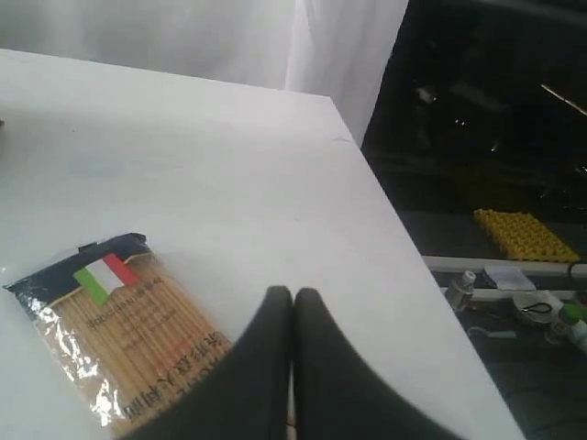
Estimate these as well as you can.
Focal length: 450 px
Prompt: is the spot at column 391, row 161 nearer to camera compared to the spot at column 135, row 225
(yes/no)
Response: no

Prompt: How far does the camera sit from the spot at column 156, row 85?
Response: approximately 651 mm

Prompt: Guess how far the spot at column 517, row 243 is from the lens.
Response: approximately 1392 mm

